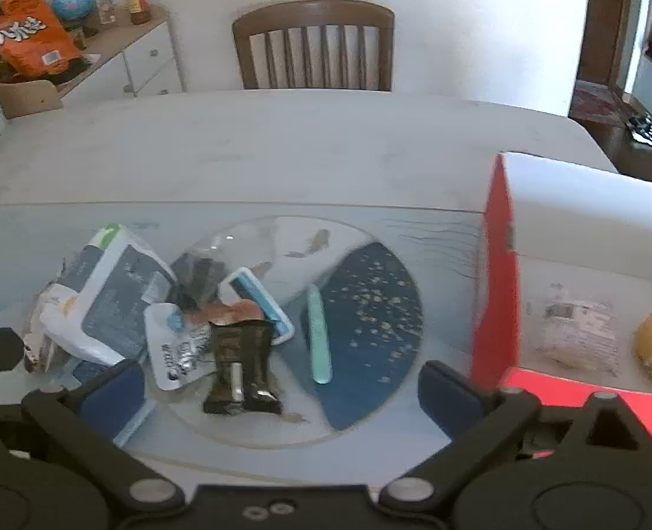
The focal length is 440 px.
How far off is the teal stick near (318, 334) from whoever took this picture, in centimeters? 34.1 centimeters
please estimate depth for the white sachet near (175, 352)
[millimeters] 324 millimeters
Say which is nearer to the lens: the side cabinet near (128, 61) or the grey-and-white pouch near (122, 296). The grey-and-white pouch
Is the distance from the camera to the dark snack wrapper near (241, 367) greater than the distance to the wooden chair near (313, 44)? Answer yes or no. No
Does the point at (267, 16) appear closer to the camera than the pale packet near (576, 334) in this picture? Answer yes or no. No
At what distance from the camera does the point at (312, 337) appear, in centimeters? 34.0 centimeters
